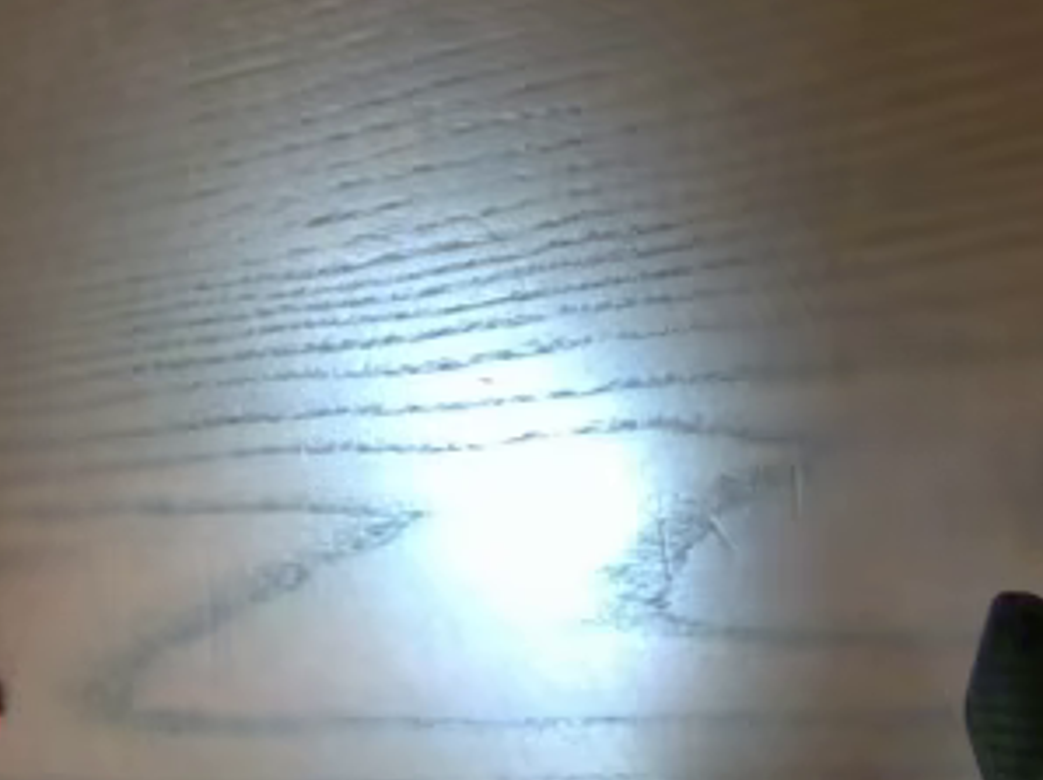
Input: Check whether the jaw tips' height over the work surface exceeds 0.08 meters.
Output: yes
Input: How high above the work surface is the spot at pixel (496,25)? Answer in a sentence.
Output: The spot at pixel (496,25) is 0.000 meters above the work surface.
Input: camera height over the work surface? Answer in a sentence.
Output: The camera is 0.215 meters above the work surface.
